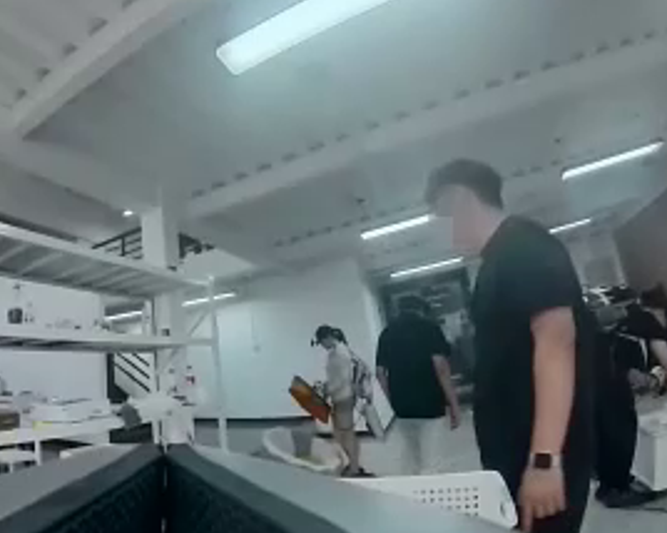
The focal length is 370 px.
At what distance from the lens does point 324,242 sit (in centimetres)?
533.8

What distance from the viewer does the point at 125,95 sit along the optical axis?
2010 millimetres

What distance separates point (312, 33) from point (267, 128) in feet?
4.212

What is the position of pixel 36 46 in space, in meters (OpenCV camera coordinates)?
(-1.460, -1.239, 1.401)

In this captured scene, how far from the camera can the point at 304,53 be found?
7.163 feet

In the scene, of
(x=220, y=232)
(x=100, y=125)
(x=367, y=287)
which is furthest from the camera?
(x=367, y=287)

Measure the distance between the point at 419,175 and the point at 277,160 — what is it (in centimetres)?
169.7

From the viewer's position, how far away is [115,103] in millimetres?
2034

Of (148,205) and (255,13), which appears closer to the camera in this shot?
(255,13)

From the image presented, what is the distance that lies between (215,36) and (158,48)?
1.088 feet

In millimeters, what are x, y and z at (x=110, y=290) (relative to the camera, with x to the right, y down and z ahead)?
(-1542, 177, 2339)

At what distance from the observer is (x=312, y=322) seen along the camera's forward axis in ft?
20.338

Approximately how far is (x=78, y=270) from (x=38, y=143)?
1.004 metres

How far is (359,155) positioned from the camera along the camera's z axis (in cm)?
313.7

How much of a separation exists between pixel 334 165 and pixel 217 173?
3.364 feet

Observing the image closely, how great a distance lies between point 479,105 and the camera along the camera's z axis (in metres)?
2.990

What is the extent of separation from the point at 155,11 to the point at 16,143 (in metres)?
1.299

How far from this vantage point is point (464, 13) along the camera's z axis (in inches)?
86.22

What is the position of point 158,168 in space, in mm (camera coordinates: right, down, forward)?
(-1425, -857, 2892)

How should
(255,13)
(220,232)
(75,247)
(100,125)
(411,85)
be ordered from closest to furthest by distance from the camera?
(75,247) → (255,13) → (100,125) → (411,85) → (220,232)

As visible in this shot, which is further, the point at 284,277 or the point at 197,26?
the point at 284,277

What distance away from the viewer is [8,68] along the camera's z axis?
1.430 metres
